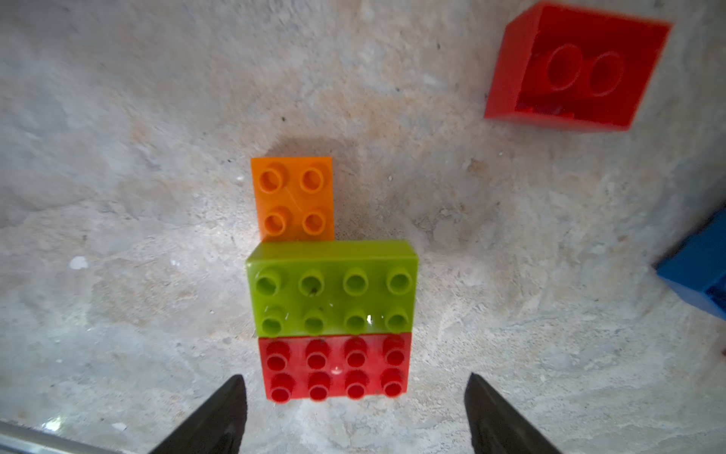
Q1. In the picture, do the jaws of the gripper sit to the left or to the right of the orange brick at pixel (292, 196)?
A1. right

Q2. Please indicate whether the robot's gripper is to the left or right of the upturned red brick at pixel (573, 67) in the image.
A2. left

Q3. Keeping the lime brick at pixel (332, 291) where it is, which way must the upturned red brick at pixel (573, 67) be moved to reach it, right or left?
A3. left

Q4. Compared to the upturned red brick at pixel (573, 67), is the orange brick at pixel (292, 196) down or up on screen?
A4. down

Q5. Considering only the vertical axis of the image, is the upturned red brick at pixel (573, 67) down or up from the lime brick at pixel (332, 291)?
A5. up

Q6. Is the gripper's fingertip position short of the orange brick at pixel (292, 196) after moving 20mm forward?
A6. Yes

